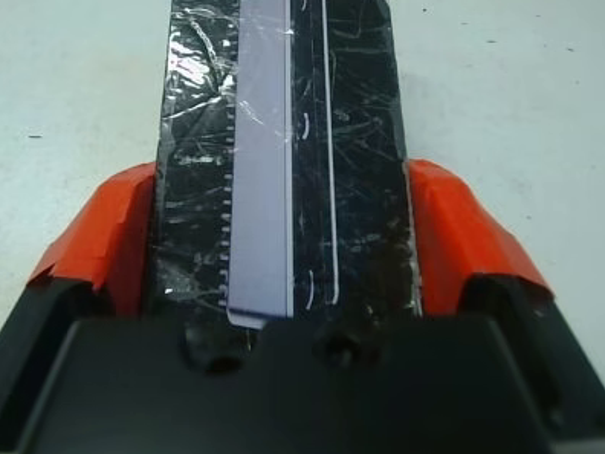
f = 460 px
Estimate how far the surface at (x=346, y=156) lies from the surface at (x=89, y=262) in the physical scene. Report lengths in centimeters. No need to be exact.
6
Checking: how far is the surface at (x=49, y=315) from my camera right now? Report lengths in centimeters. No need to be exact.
7
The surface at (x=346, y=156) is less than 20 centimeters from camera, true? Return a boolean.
true
